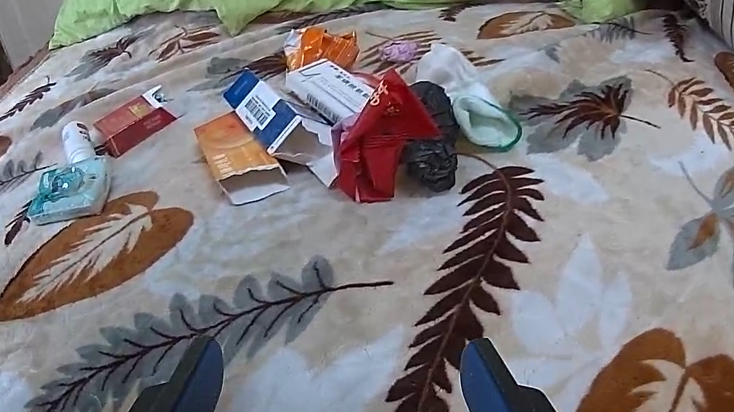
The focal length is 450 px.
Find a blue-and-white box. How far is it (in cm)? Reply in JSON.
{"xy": [269, 112], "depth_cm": 33.2}
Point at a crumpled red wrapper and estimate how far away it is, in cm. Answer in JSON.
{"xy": [385, 141], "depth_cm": 27.1}
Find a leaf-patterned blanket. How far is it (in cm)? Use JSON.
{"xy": [275, 305], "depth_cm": 24.0}
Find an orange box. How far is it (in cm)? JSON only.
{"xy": [236, 155], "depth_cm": 32.3}
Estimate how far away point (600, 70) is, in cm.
40.6
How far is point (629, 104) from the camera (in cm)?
35.8
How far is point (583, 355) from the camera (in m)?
0.191
